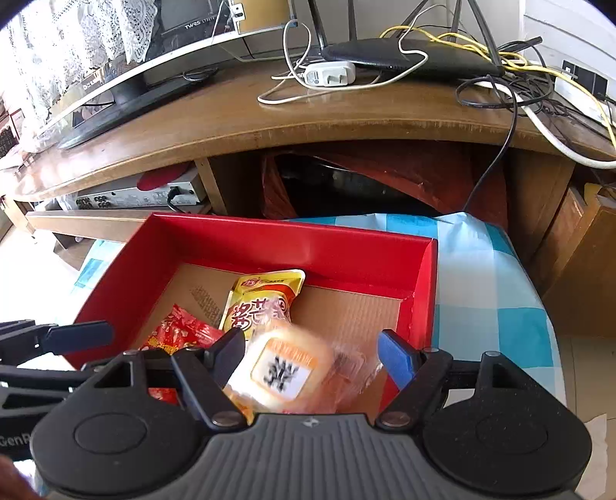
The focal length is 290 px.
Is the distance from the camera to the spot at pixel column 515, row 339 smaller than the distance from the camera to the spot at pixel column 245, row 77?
yes
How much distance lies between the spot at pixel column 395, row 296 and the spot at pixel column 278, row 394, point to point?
Between the spot at pixel column 395, row 296 and the spot at pixel column 278, row 394, the distance is 13.3 centimeters.
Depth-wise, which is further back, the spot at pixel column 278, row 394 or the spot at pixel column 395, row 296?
Comparing the spot at pixel column 395, row 296 and the spot at pixel column 278, row 394, the more distant object is the spot at pixel column 395, row 296.
